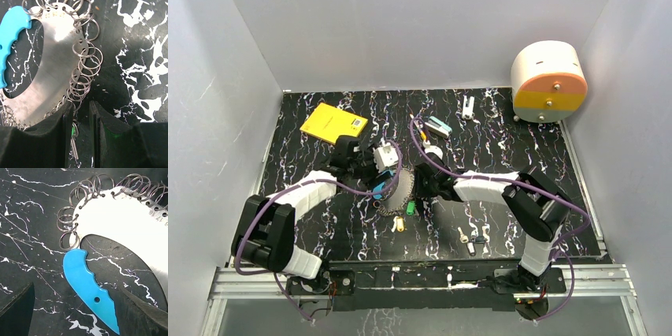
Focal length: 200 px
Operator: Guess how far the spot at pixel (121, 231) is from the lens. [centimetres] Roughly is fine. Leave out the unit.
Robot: 21
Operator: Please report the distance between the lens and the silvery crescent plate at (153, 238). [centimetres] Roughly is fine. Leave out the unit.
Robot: 20
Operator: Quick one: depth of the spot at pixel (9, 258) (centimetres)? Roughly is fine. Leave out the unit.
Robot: 24
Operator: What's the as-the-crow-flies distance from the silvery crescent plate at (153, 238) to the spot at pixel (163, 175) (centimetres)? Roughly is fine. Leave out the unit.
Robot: 6
